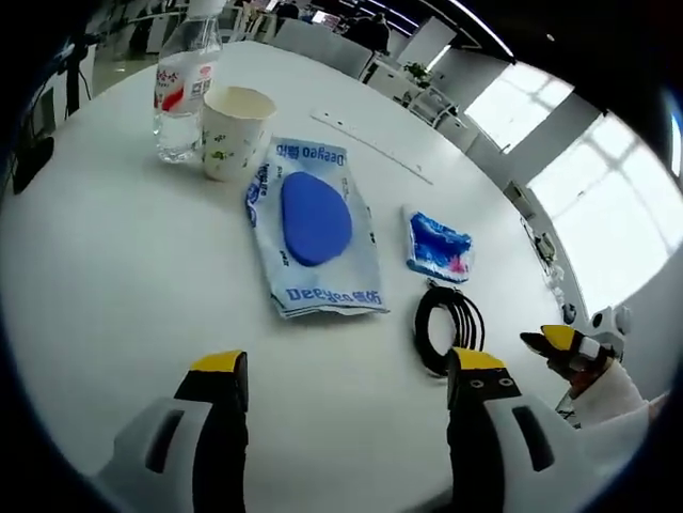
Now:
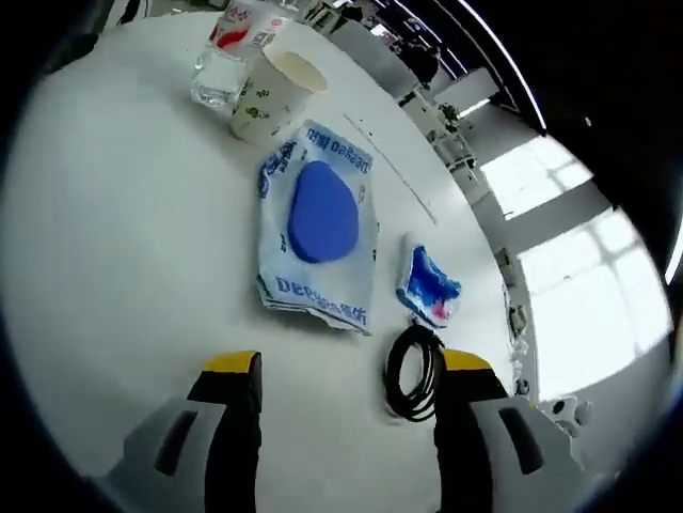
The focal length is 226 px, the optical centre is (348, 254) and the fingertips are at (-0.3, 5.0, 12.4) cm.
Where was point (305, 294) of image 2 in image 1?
[315, 296]
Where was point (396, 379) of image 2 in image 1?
[427, 343]
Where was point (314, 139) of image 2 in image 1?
[284, 153]
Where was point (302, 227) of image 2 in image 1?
[297, 237]
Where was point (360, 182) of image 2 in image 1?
[340, 176]
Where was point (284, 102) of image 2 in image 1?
[241, 137]
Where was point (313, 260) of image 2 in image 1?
[316, 263]
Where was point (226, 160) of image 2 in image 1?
[211, 205]
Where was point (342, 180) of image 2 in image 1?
[322, 180]
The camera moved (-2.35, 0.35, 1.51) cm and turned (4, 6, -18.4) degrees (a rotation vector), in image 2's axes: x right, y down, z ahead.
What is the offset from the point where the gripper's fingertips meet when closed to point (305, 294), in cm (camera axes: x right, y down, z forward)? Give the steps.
Same point in image 1: (315, 296)
Lens distortion: small
Without the rotation = (315, 296) rotated by (-4, -6, 18.4) degrees = (275, 297)
Shift in x = 275 - 305 = -30 px
Pixels from centre = 275 - 348 = -73 px
Depth = (focal length · move right - pixels from centre · move ahead) / shift = (226 · (-2.35) - (-73) · 1.51) / (-30) = (-531.1 - (-110.23)) / (-30) = -420.87 / (-30) = 14.0 cm
Right of the camera = (x - centre x) · depth / focal length = (305 - 348) · 14.0 / 226 = -2.7 cm
Down from the camera = (y - centre y) · depth / focal length = (294 - 254) · 14.0 / 226 = 2.5 cm
From the fingertips = (right, down, depth) - fingertips = (-2.7, 2.5, 14.0) - (-0.3, 5.0, 12.4) = (-2.4, -2.5, 1.6) cm
If I closed now, would that point be between the fingertips? no
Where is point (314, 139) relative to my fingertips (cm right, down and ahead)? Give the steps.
Same point in image 1: (284, 153)
Lens distortion: small
Without the rotation = (284, 153) rotated by (-4, -6, 18.4) degrees = (294, 150)
Shift in x = 294 - 314 = -20 px
Pixels from centre = 294 - 348 = -54 px
Depth = (focal length · move right - pixels from centre · move ahead) / shift = (226 · (-2.35) - (-54) · 1.51) / (-20) = (-531.1 - (-81.54)) / (-20) = -449.56 / (-20) = 22.5 cm
Right of the camera ≈ -3.7 cm
Down from the camera ≈ -12.7 cm
From the fingertips = (right, down, depth) - fingertips = (-3.7, -12.7, 22.5) - (-0.3, 5.0, 12.4) = (-3.4, -17.7, 10.1) cm
If I closed now, would that point be between the fingertips? no
